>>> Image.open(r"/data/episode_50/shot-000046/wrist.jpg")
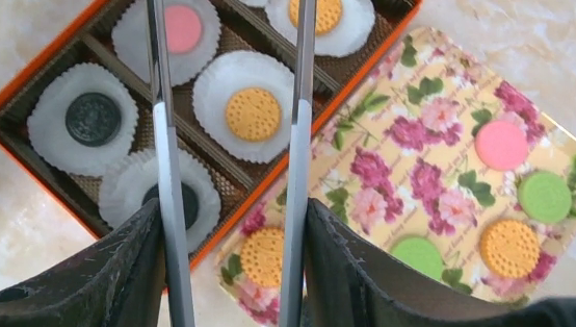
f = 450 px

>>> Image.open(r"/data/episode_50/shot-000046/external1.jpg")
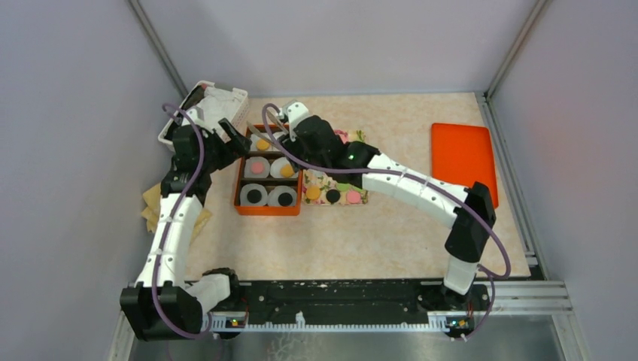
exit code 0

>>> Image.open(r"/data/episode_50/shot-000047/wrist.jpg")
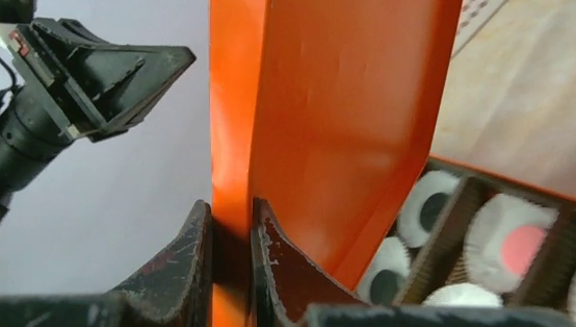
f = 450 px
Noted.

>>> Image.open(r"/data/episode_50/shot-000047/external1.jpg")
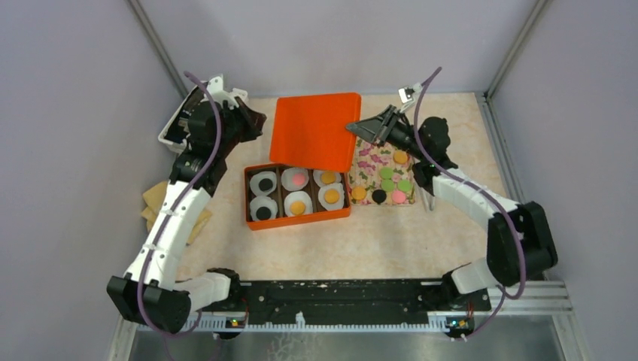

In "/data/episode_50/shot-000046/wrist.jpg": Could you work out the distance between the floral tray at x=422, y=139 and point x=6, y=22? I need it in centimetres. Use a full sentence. The floral tray at x=422, y=139 and point x=6, y=22 are 39.5 centimetres apart.
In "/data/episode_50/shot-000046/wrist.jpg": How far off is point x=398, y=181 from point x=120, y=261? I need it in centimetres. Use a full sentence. Measured in 3D, the distance from point x=120, y=261 to point x=398, y=181 is 33.4 centimetres.
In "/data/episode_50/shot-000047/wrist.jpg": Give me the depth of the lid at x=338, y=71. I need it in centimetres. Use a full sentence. From where the picture was taken, the lid at x=338, y=71 is about 18.7 centimetres away.
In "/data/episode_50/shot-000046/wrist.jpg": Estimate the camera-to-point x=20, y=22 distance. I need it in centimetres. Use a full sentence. Measured from the camera, point x=20, y=22 is 39.1 centimetres away.
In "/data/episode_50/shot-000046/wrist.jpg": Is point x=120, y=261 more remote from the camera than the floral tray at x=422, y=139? No.
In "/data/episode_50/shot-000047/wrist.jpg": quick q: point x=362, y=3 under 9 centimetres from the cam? No.
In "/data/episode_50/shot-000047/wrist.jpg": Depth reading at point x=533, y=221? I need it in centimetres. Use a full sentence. The range from the camera to point x=533, y=221 is 40.0 centimetres.
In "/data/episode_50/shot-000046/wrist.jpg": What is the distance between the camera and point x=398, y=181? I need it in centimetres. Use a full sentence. Point x=398, y=181 appears at a camera distance of 39.8 centimetres.
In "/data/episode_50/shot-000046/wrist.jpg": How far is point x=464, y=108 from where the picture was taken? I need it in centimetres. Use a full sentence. The distance between the lens and point x=464, y=108 is 41.7 centimetres.
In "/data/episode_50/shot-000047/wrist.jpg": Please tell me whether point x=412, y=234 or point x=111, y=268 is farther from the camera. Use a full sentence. For point x=412, y=234 versus point x=111, y=268, the deeper object is point x=111, y=268.
